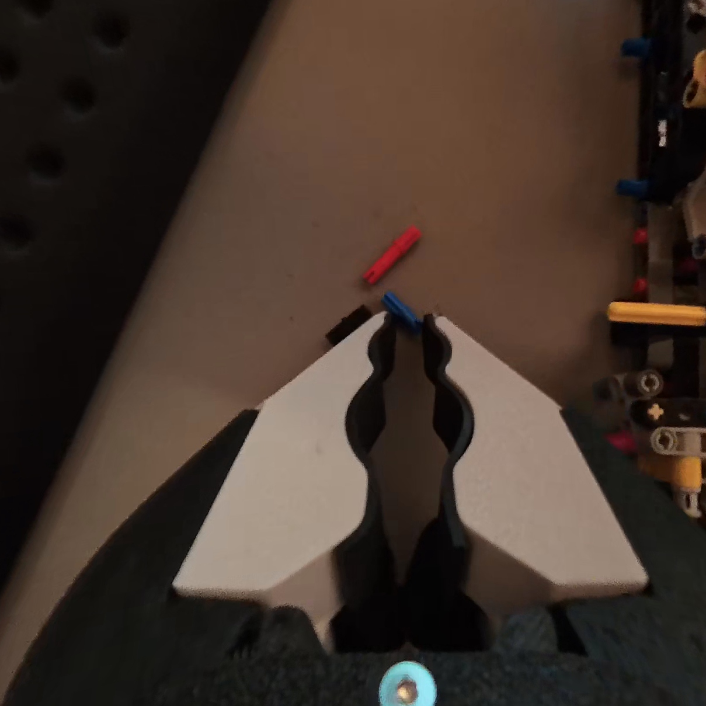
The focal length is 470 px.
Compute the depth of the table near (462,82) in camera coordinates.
Along the camera's viewing axis, the table near (462,82) is 16.0cm out.
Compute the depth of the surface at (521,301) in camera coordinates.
Along the camera's viewing axis, the surface at (521,301) is 15.0cm out.
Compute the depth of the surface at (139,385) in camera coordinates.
Along the camera's viewing axis, the surface at (139,385) is 16.2cm out.
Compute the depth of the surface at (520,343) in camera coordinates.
Along the camera's viewing axis, the surface at (520,343) is 14.9cm out.
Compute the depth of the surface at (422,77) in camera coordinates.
Along the camera's viewing axis, the surface at (422,77) is 16.1cm out.
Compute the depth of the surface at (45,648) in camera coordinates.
Along the camera's viewing axis, the surface at (45,648) is 6.2cm out.
